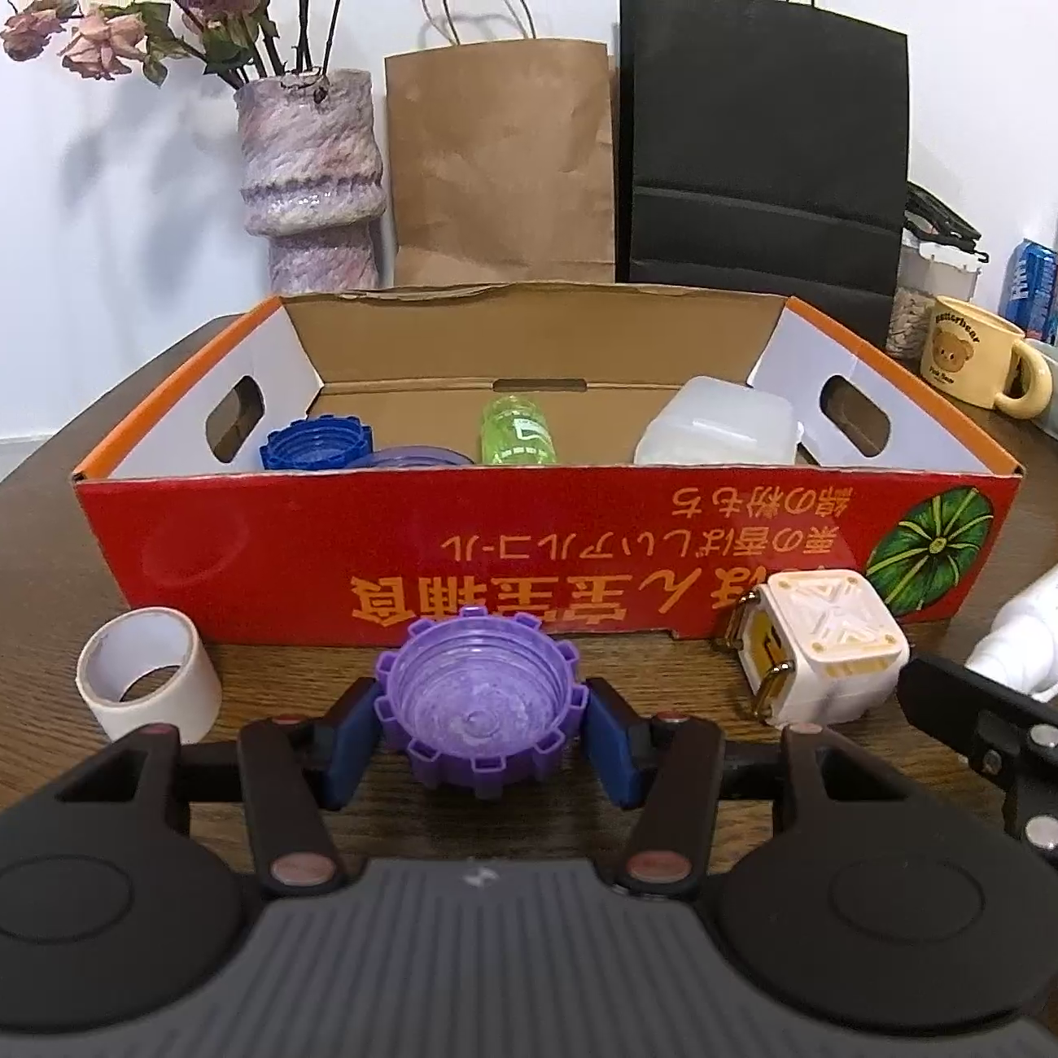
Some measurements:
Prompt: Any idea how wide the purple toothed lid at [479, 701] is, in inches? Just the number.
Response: 2.0

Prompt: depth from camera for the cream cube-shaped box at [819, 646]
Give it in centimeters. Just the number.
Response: 15.4

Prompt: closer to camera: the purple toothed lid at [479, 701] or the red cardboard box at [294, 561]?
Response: purple toothed lid

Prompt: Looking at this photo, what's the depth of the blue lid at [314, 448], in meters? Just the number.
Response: 0.283

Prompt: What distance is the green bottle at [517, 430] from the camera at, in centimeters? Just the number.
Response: 25.8

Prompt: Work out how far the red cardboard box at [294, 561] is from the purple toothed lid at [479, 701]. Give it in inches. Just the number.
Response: 2.8

